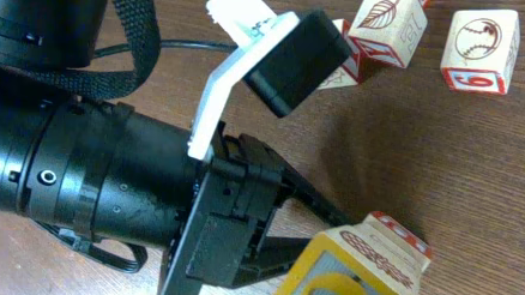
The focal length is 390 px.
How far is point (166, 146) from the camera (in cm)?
16.4
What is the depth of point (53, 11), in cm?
13.0
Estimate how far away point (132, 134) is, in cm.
15.9
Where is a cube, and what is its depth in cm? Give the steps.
Position in the image: (484, 34)
Endpoints: (477, 91), (483, 11)
Span in the image = sqrt((483 - 477)^2 + (91 - 11)^2) = 80 px
Physical span: about 3.9 cm
Distance from the camera = focal length * physical span / span in the image = 390 * 3.9 / 80 = 19.0 cm
